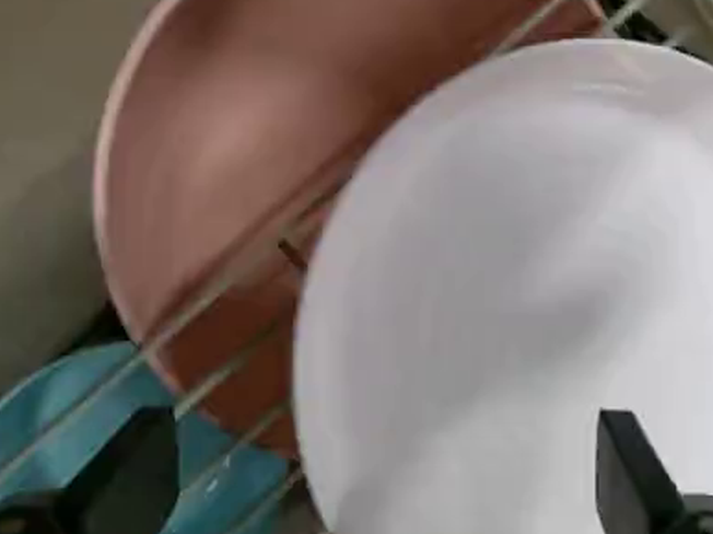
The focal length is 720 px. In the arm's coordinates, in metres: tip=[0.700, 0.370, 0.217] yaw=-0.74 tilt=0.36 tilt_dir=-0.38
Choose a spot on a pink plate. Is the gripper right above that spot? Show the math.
Pink plate: pixel (592, 326)
Spot straight below the gripper: (352, 375)
Gap right in the picture ≈ 0.075 m
Gap up in the picture ≈ 0.008 m
Picture right, in the arm's axes = (cos(yaw), sin(yaw)) = (cos(-0.74), sin(-0.74)) = (0.738, -0.674)
Picture up, in the arm's axes = (-sin(yaw), cos(yaw)) = (0.674, 0.738)
Move = gap right * picture right + gap up * picture up = 0.075 * (0.738, -0.674) + 0.008 * (0.674, 0.738) = (0.061, -0.045) m
Target = tip + move = (0.700, 0.370) + (0.061, -0.045) = (0.761, 0.325) m
Length of the move = sqrt(0.061^2 + (-0.045)^2) = 0.076 m
Lined up (within 0.02 m)? 0.076 >= 0.02, so no
